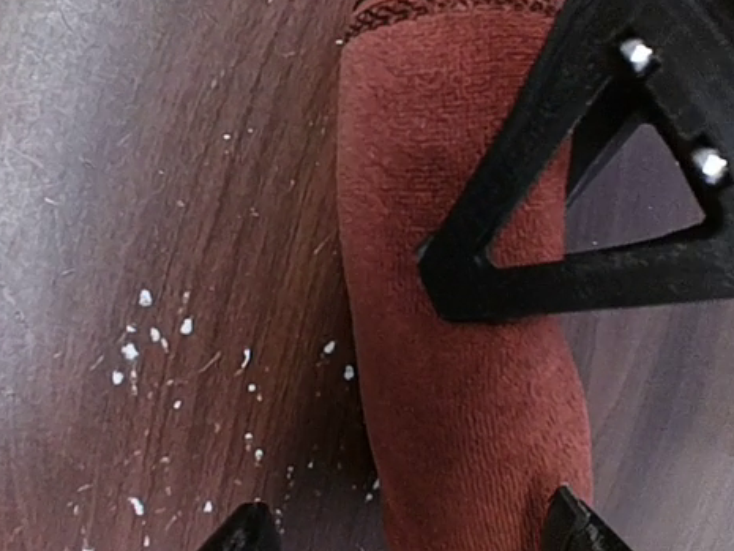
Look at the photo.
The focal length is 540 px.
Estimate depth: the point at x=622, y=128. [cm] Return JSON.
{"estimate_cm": 12.1}
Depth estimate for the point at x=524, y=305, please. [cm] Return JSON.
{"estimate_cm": 9.8}
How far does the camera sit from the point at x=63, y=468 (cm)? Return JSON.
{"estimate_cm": 12.8}
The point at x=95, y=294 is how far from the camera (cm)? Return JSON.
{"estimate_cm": 12.7}
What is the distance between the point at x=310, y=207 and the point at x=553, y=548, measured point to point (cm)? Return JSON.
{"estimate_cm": 10.4}
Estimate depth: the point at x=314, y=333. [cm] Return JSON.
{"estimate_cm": 14.9}
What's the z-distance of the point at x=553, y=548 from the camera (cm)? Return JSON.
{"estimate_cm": 9.6}
